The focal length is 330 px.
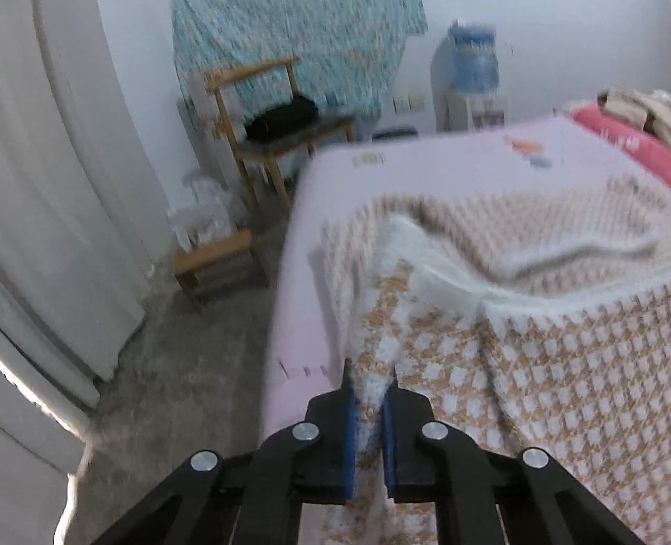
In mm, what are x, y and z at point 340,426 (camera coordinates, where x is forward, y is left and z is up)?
(82, -1, -42)

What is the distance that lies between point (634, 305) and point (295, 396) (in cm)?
24.7

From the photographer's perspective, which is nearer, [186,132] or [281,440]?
[281,440]

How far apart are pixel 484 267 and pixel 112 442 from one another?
1059 millimetres

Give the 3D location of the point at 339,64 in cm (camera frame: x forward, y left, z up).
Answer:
(141.5, 0.3, 106.1)

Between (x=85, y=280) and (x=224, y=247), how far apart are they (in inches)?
21.81

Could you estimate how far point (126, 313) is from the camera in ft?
3.429

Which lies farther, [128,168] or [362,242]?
[128,168]

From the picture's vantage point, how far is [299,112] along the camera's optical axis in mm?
1112

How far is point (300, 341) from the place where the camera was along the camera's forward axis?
259 millimetres

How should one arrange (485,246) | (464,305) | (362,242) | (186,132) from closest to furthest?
(464,305) → (485,246) → (362,242) → (186,132)

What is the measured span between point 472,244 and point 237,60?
1.665 m

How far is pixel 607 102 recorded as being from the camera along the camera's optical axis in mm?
446

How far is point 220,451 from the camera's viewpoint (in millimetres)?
652

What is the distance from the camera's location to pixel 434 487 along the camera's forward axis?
2.35 inches

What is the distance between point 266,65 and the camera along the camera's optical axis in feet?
3.688

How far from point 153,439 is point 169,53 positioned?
1.726 metres

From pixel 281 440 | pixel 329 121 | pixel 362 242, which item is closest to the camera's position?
pixel 281 440

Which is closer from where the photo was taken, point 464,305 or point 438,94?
point 464,305

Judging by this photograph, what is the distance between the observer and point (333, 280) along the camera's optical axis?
0.272 meters

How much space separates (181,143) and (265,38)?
26.55 inches

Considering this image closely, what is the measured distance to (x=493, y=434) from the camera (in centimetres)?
12.1

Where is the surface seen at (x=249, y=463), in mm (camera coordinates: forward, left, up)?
(67, 22, -46)
